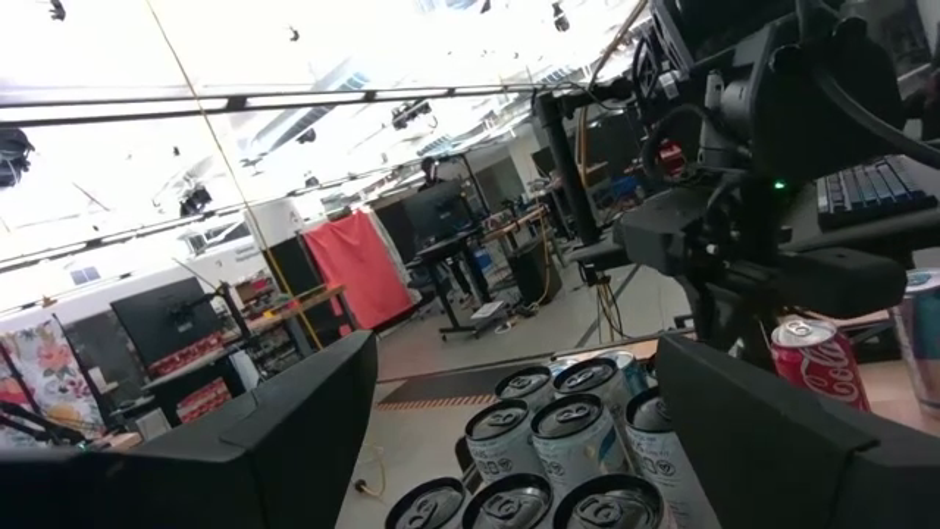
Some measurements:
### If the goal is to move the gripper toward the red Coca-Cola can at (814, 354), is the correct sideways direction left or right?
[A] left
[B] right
[B]

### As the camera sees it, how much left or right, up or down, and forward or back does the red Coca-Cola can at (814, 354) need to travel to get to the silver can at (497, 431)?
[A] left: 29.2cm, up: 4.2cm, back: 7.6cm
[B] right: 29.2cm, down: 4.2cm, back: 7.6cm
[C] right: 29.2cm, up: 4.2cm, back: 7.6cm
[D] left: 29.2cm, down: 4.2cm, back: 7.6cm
[D]

